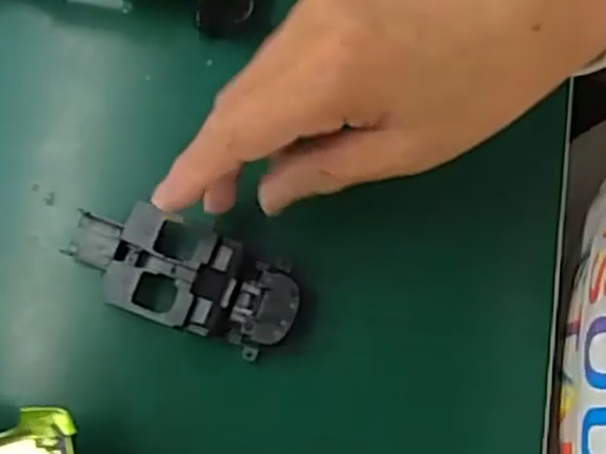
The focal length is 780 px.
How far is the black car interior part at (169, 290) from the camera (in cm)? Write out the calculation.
Edges: (75, 230), (298, 317)
Physical size ≈ 10.0 cm
Size in the image = √((298 - 75)² + (317 - 230)²) = 239 px
Distance from the camera = focal length · physical size / size in the image = 780 · 10.0 / 239 = 32.6 cm
